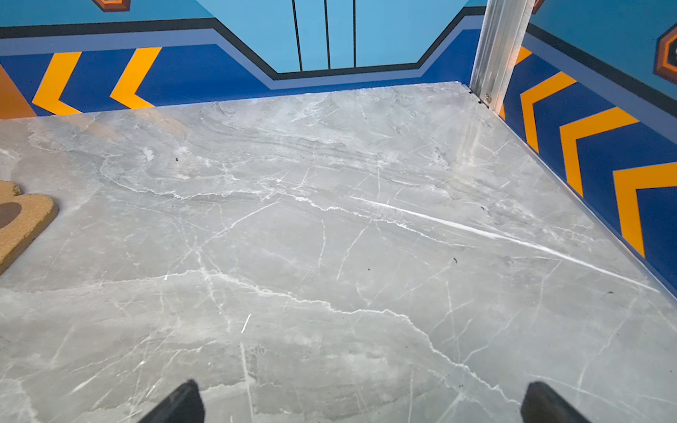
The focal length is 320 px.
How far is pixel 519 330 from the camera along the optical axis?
186 millimetres

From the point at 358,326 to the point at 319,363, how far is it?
0.100ft

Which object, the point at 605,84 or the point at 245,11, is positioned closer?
the point at 605,84

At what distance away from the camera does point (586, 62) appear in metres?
0.307

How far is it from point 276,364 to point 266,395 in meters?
0.015

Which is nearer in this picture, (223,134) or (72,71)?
(223,134)

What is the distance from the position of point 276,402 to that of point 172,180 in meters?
0.215

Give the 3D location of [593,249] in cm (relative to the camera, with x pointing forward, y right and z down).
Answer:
(22.5, 19.6, 2.7)

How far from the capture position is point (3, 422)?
172 mm

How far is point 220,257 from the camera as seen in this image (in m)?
0.237

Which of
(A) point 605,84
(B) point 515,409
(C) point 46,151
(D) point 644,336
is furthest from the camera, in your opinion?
(C) point 46,151

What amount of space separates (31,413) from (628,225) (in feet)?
1.490

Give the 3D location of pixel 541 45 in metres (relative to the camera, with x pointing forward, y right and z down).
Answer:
(0.365, 0.246, -0.188)

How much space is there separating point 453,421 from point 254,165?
255 millimetres

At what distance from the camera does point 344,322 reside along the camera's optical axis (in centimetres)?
19.7

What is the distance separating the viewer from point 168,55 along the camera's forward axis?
400 millimetres

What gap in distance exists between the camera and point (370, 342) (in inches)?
7.37

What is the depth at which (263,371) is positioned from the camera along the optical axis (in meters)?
0.180

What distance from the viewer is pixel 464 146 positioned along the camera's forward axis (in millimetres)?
325

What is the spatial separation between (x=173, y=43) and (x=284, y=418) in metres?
0.399

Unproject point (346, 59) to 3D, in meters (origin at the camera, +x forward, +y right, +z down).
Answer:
(0.430, 0.013, -0.191)

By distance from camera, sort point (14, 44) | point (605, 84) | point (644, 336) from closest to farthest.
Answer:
point (644, 336), point (605, 84), point (14, 44)

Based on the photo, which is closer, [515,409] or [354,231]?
[515,409]
